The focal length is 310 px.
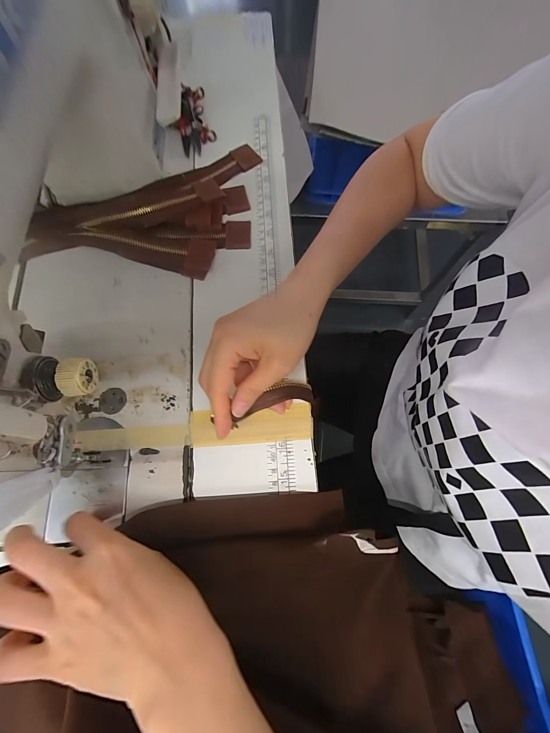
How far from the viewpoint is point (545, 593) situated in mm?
156

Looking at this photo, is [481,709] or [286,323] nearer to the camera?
[286,323]

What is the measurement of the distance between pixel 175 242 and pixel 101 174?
87 mm

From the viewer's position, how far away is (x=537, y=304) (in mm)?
165

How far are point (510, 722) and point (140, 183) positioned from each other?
1.21 metres

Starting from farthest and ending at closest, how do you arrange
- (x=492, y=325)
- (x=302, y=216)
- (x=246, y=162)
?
(x=302, y=216) → (x=246, y=162) → (x=492, y=325)

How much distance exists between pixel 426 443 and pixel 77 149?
38.4 centimetres

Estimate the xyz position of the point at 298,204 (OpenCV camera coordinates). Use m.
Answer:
(0.050, -0.339, 0.641)

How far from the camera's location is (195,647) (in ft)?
0.55

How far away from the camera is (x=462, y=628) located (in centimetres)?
69.2

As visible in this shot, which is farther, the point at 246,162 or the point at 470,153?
the point at 246,162

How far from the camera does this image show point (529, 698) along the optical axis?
0.69m

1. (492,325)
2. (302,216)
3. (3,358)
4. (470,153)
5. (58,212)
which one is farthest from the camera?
(302,216)

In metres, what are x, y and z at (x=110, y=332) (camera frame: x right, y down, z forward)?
(-0.161, -0.033, 0.300)

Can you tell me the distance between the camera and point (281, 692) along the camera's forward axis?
196 mm

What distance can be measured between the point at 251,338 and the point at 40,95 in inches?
9.56

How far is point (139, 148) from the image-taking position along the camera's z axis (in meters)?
0.30

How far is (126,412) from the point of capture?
0.908ft

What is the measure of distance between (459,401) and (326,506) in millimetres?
135

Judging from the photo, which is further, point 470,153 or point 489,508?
point 470,153

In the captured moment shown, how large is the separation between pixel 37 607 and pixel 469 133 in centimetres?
42.6

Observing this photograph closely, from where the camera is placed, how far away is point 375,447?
1.330ft

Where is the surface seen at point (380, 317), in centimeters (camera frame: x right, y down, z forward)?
(38.3, -17.8, 111.6)
